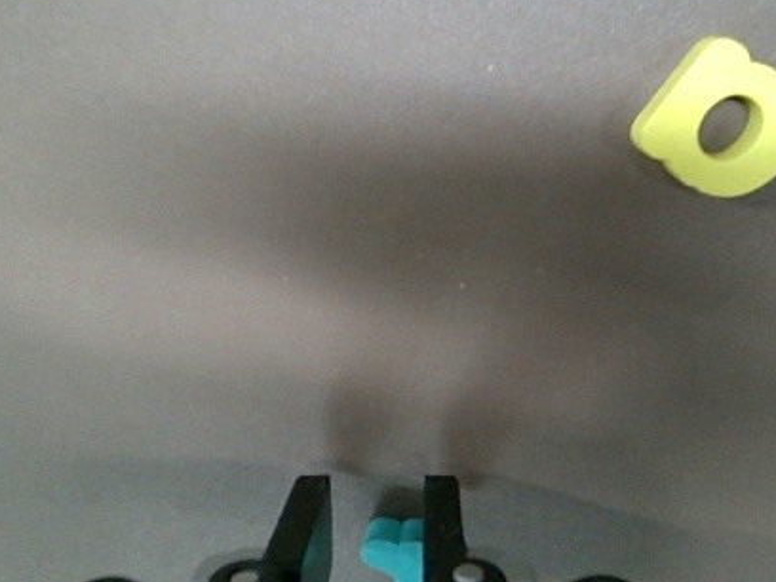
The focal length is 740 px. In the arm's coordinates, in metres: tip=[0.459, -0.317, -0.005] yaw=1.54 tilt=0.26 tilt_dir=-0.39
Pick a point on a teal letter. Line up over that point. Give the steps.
Teal letter: at (396, 565)
Where the gripper would land: (374, 518)
Gap right in the picture ≈ 0.006 m
Gap up in the picture ≈ -0.002 m
Picture right, in the arm's axes = (cos(yaw), sin(yaw)) = (cos(1.54), sin(1.54)) = (0.031, 1.000)
Picture up, in the arm's axes = (-sin(yaw), cos(yaw)) = (-1.000, 0.031)
Move = gap right × picture right + gap up × picture up = 0.006 × (0.031, 1.000) + (-0.002) × (-1.000, 0.031) = (0.002, 0.006) m
New position = tip + move = (0.459, -0.317) + (0.002, 0.006) = (0.461, -0.311) m
Length of the move = √(0.002² + 0.006²) = 0.006 m
Lined up before moving (within 0.02 m)? 0.006 < 0.02, so yes
